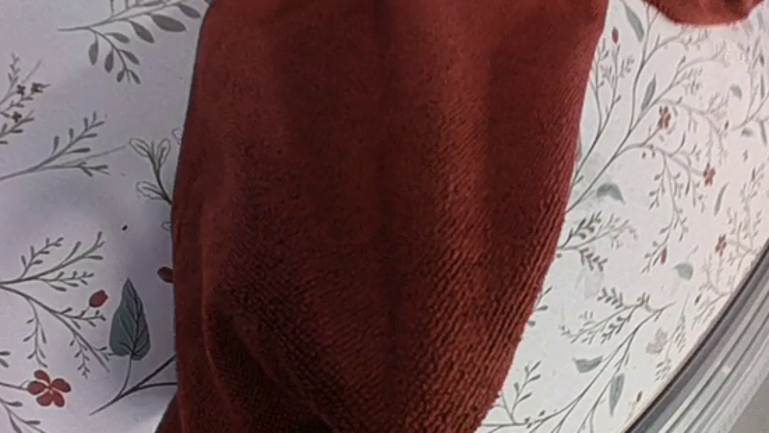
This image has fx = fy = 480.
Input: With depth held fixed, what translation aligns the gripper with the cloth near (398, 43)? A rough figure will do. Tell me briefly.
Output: Shift it 0 cm right and 6 cm up.
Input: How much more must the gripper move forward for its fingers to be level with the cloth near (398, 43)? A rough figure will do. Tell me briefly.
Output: It's 10 cm.
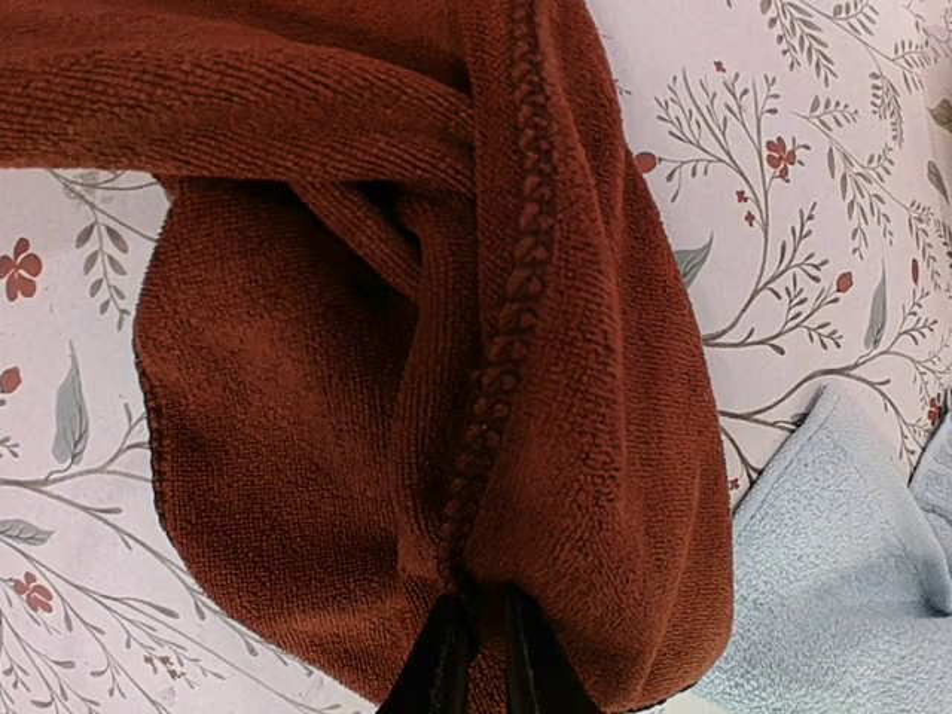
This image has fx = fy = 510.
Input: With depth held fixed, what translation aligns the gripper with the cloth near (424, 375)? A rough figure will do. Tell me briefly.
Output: Shift it 1 cm left and 5 cm up.
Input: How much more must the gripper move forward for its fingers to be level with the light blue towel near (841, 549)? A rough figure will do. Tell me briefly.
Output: It's 4 cm.
